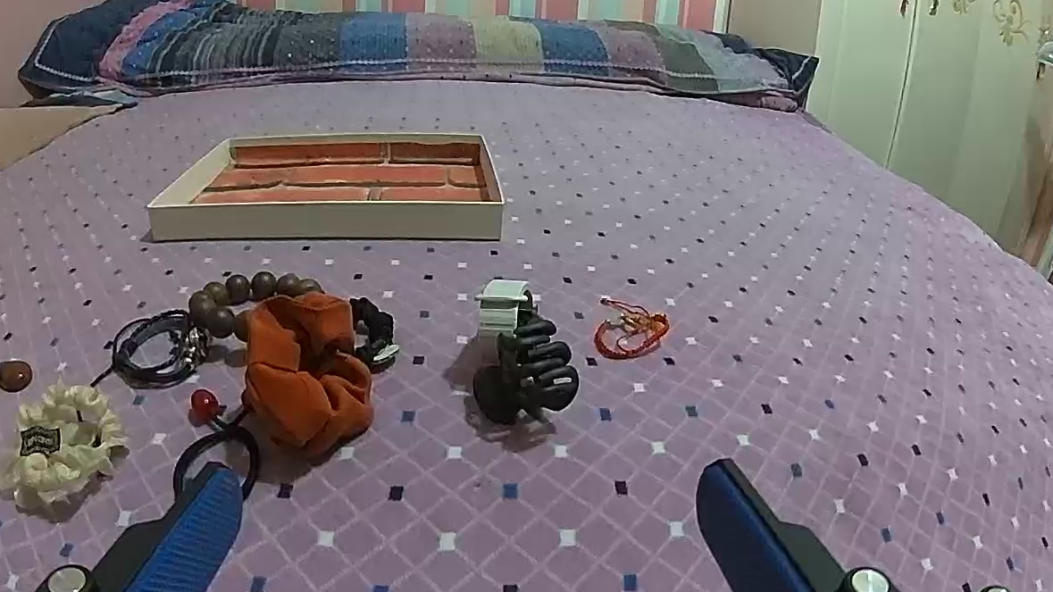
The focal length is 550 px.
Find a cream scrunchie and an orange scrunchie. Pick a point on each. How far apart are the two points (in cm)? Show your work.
Cream scrunchie: at (70, 435), depth ≈ 24.0 cm
Orange scrunchie: at (308, 386), depth ≈ 24.0 cm
Gap in the image plane ≈ 14.9 cm
Depth gap = 24.0 - 24.0 = 0.0 cm
Straight-line distance = √(gap in the image plane² + depth gap²) = √(14.9² + 0.0²) = 14.9 cm
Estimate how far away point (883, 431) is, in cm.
27.3
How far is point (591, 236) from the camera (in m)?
0.505
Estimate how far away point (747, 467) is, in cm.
25.9
